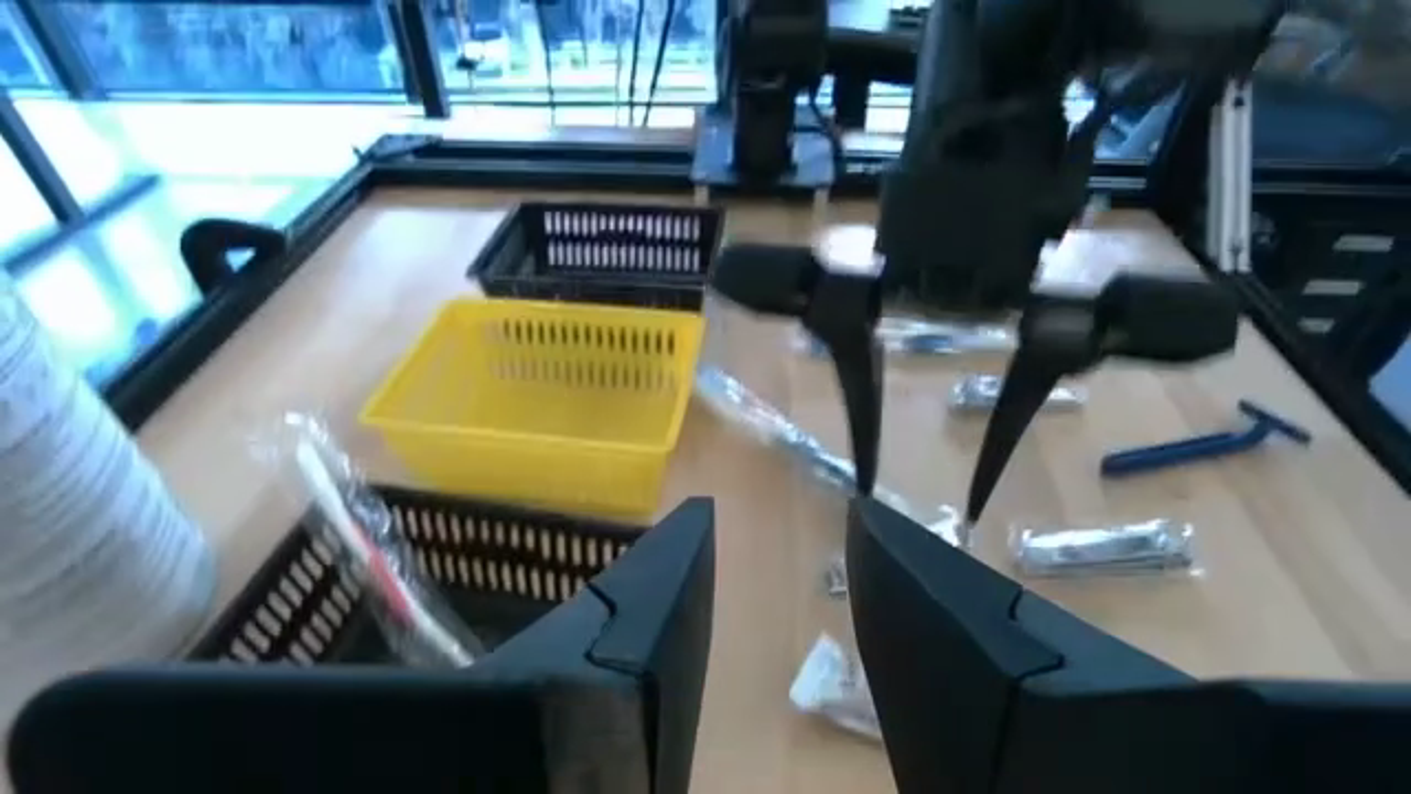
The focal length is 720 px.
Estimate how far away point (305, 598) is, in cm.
28.6
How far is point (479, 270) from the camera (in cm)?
45.5
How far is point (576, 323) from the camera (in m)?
0.408
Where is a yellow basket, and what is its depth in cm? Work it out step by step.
Pixel: (525, 409)
Edge pixels: (381, 386), (681, 418)
Apparent size = sqrt((681 - 381)**2 + (418 - 386)**2) = 302 px
Physical size ~ 16.1 cm
Depth = focal length * physical size / apparent size = 720 * 16.1 / 302 = 38.4 cm
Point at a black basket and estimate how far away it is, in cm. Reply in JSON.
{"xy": [620, 254], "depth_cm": 52.8}
